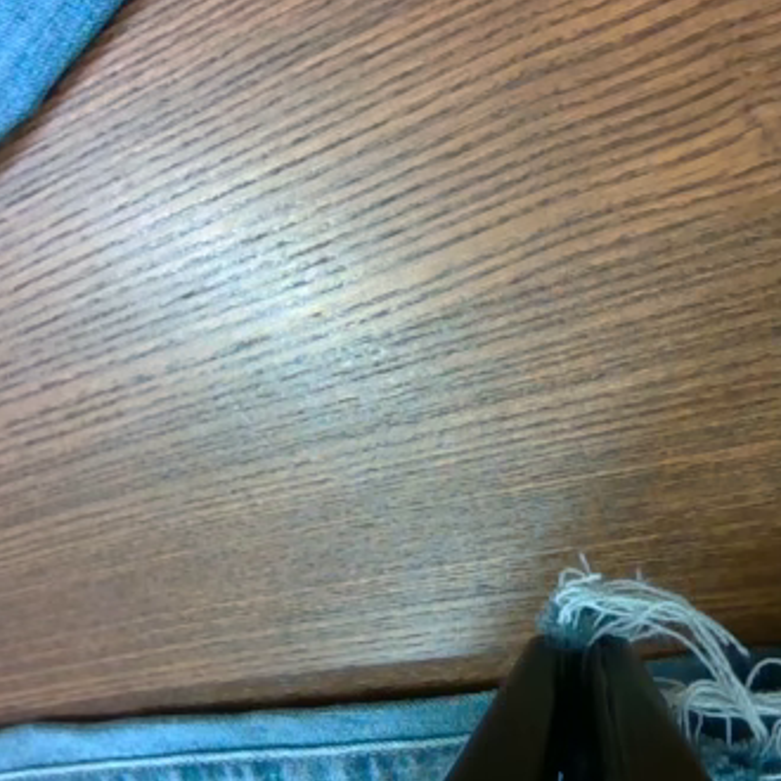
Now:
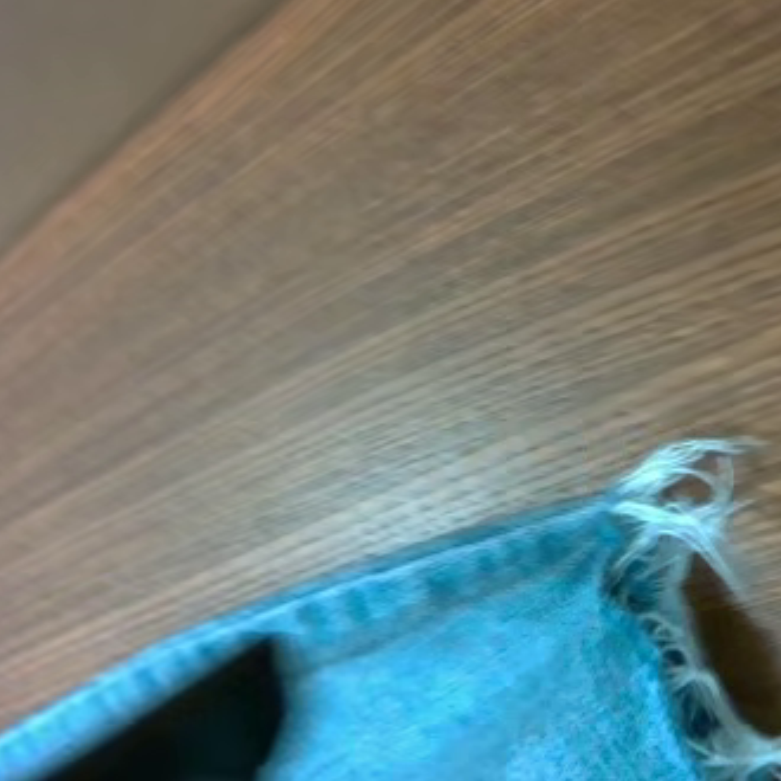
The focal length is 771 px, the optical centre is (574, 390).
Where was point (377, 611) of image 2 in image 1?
out of view
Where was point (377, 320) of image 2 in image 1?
out of view
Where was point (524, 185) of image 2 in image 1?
out of view
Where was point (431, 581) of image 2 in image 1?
out of view
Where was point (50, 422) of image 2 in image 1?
out of view
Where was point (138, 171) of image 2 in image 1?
out of view
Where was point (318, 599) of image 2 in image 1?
out of view
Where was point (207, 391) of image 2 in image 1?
out of view
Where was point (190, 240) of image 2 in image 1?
out of view
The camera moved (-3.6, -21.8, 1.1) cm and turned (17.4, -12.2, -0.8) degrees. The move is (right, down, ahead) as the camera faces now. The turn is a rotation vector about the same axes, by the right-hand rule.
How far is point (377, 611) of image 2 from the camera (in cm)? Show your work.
Same point in image 1: out of view, so can't triangulate
Estimated depth: about 19.0 cm
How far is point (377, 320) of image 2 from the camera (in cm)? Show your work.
Same point in image 1: out of view, so can't triangulate
Estimated depth: about 19.4 cm
